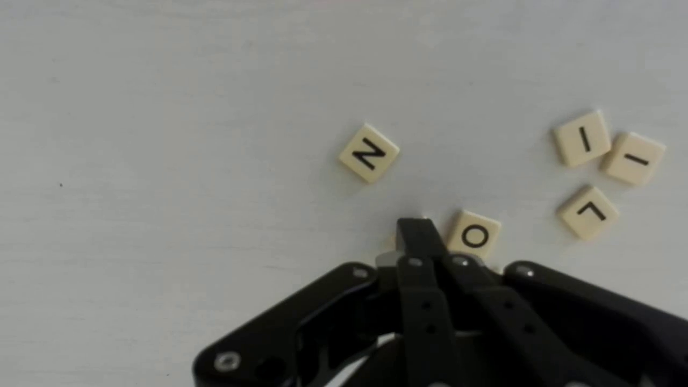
[request] Width of the tile at x=368, y=153 please.
[reply] 19 millimeters.
[request] camera to the tile at x=368, y=153 distance pls
A) 455 millimeters
B) 758 millimeters
C) 273 millimeters
D) 164 millimeters
[reply] D
